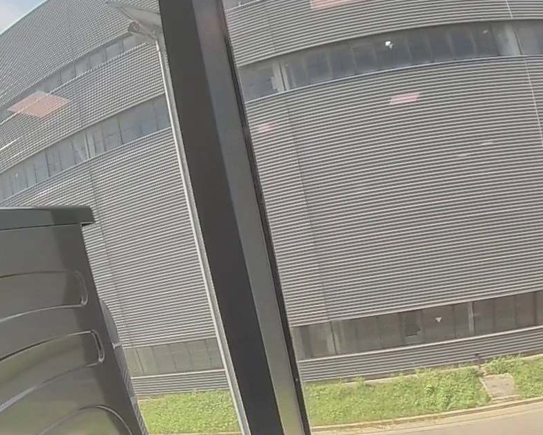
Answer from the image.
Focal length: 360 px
Which is closest to the camera between the surface at (208,432) and the surface at (489,337)?
The surface at (489,337).
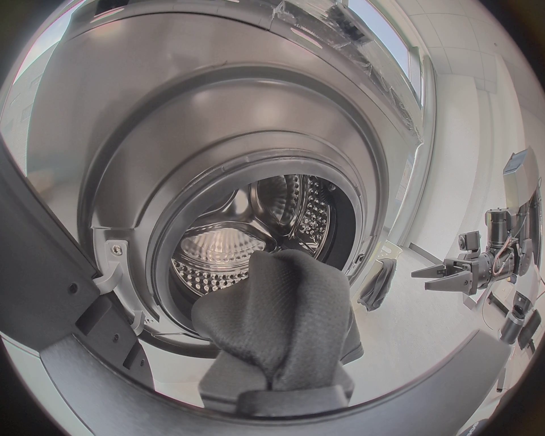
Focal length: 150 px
Which is closest to the camera between the drum near (255,228) and the surface at (169,220)?
The surface at (169,220).
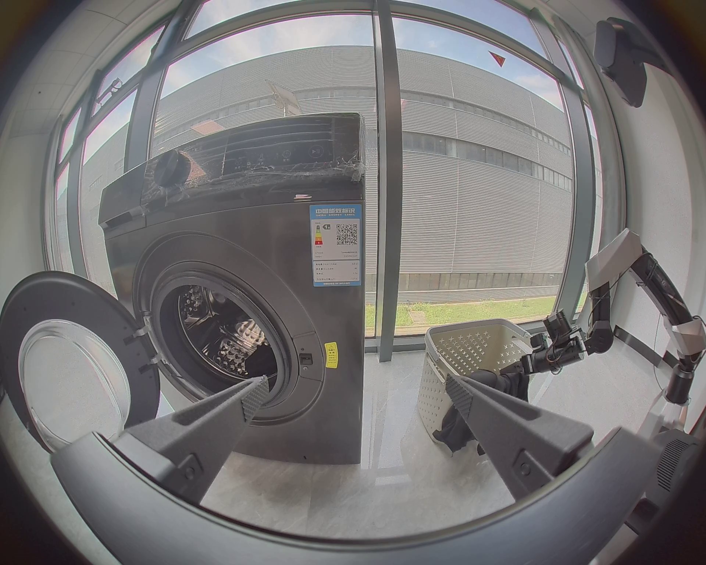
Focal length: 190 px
Which is closest to the camera between the surface at (356,429) and the surface at (290,252)?
The surface at (290,252).
